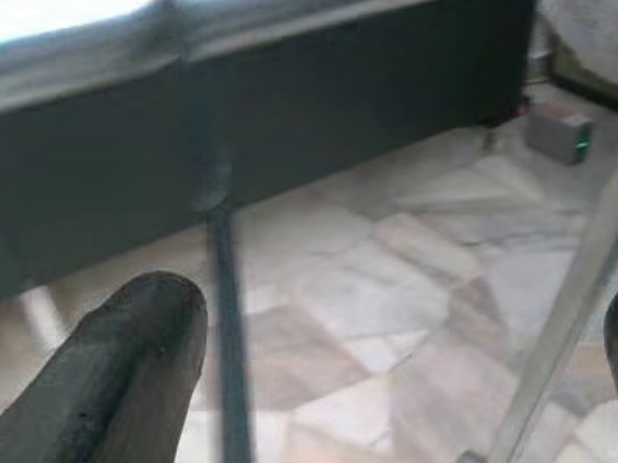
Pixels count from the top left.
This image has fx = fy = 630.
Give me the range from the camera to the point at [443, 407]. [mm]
Around 992 millimeters.
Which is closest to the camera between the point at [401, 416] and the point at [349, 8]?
That's the point at [349, 8].
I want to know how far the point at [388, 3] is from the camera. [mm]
Roughly 182 millimeters.
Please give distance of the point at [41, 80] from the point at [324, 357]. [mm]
I get 993 millimeters.
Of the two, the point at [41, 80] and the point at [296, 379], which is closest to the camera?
The point at [41, 80] is closer to the camera.
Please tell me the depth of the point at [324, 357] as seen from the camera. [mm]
Approximately 1099 millimeters.
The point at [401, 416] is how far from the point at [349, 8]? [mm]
Looks like 896 millimeters.
